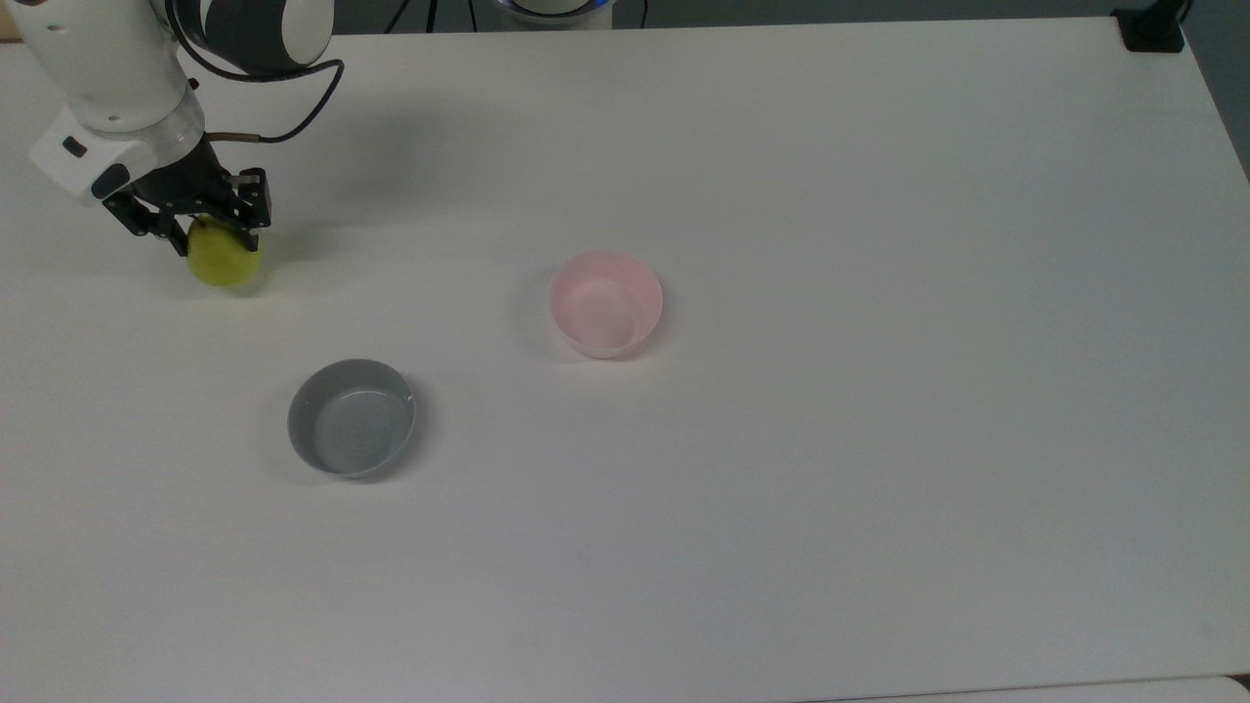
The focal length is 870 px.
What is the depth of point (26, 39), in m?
0.591
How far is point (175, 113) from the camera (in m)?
0.680
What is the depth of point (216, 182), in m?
0.784
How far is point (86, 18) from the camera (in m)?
0.577
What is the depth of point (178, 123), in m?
0.688
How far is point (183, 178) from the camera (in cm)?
73.7
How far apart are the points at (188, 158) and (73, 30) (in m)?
0.159
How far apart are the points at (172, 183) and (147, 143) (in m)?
0.061
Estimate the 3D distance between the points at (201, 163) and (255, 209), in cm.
8.3
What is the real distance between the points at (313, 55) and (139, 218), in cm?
28.1
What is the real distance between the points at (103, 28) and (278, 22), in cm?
11.2
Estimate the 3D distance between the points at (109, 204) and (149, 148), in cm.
13.5
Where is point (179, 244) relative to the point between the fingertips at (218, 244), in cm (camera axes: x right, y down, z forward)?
-2.7, 0.3, -2.6
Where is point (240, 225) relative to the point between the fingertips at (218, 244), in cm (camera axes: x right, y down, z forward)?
4.3, -1.3, -4.5
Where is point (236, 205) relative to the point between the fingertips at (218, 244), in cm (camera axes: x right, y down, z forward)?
3.7, -3.3, -4.0
